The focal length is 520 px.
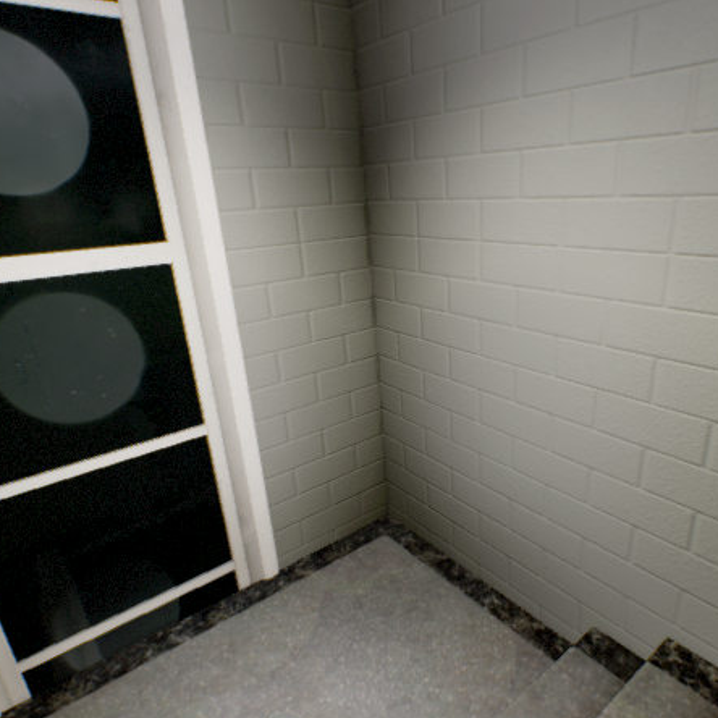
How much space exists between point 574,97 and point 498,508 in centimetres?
175

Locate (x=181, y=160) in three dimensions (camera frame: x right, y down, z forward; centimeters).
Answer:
(-71, -80, 227)

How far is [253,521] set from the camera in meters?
2.76

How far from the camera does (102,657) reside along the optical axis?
2.66m

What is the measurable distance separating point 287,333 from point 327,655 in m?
1.53

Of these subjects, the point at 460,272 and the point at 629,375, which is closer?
the point at 629,375

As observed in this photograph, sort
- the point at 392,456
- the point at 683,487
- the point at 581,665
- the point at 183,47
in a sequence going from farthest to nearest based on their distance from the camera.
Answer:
the point at 392,456, the point at 183,47, the point at 581,665, the point at 683,487

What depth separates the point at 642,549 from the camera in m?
1.80

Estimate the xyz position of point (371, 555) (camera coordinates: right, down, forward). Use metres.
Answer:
(0.08, 1.15, 2.95)

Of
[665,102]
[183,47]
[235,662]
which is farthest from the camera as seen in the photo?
[235,662]

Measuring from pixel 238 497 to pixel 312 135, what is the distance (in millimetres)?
1855

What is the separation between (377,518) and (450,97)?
2.39m

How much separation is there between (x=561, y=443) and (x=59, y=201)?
220cm

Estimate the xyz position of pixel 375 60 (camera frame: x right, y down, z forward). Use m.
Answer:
(0.09, -1.35, 2.43)

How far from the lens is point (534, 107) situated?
1800 mm

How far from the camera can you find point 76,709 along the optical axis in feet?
7.34

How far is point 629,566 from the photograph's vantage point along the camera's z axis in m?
1.86

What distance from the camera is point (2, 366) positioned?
7.21 feet

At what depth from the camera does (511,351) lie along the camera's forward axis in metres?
2.13

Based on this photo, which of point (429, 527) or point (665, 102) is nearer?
point (665, 102)

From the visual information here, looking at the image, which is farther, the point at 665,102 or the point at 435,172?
the point at 435,172

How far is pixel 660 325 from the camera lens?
5.17 ft

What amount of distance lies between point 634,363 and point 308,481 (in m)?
1.85
